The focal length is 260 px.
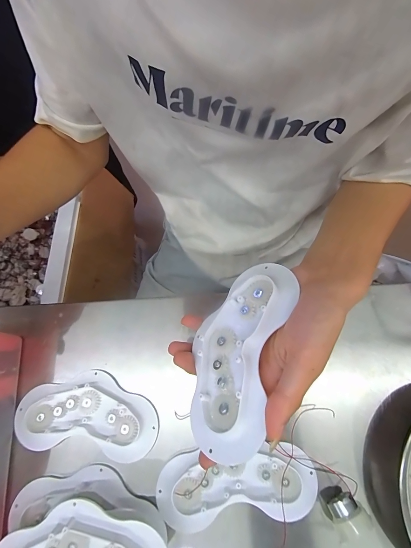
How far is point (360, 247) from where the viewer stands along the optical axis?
247 millimetres

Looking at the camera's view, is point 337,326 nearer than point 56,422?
Yes

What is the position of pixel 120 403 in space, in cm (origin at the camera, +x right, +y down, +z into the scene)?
(-9.0, 13.7, 28.0)

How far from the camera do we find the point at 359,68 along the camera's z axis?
0.187 metres

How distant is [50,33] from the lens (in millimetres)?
216

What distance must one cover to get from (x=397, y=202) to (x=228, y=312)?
0.222 metres

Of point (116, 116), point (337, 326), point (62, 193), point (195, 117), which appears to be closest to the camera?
point (337, 326)

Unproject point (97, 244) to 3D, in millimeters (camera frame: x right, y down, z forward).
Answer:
(-248, -67, 607)

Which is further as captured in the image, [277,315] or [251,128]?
[251,128]

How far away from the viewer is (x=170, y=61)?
0.212 metres

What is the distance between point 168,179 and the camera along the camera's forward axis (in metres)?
0.372

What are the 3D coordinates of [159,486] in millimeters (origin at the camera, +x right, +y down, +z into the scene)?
(-46, 210, 261)

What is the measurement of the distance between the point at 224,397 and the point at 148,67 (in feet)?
0.906

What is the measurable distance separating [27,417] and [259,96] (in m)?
0.380

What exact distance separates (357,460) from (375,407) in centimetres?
6.0

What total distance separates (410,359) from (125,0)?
0.410m

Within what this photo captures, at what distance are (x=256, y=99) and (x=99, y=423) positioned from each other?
346mm

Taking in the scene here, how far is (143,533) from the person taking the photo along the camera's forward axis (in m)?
0.221

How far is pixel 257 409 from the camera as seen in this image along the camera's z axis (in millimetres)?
182

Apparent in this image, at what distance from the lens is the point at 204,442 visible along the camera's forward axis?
0.630ft

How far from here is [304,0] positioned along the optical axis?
154 millimetres

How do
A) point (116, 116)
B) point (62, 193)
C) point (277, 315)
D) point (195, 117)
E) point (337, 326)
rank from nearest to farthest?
point (337, 326), point (277, 315), point (195, 117), point (116, 116), point (62, 193)
